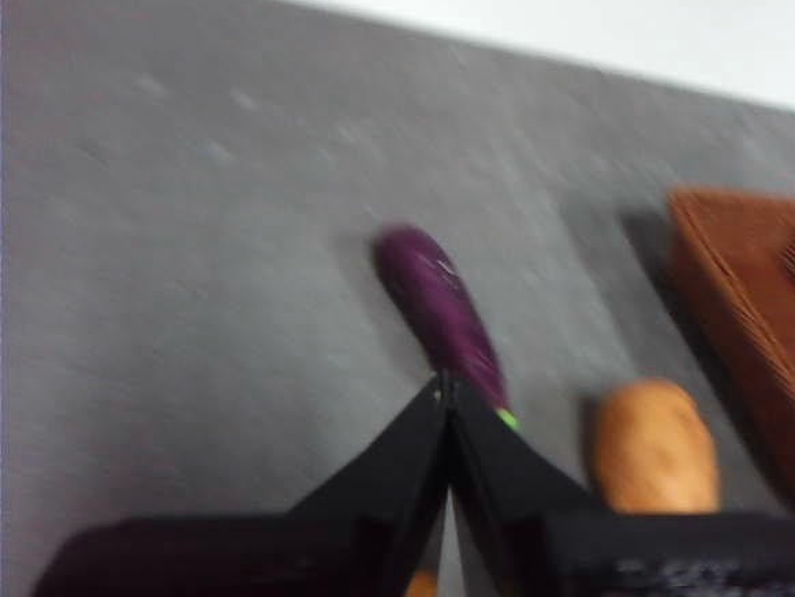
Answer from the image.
the potato camera range (cm): 32.4
the eggplant camera range (cm): 36.4
the basket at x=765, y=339 camera range (cm): 41.3
the potato side relative to gripper (left/right): right
the basket horizontal offset from tool tip (cm; count right as positive): 21.1
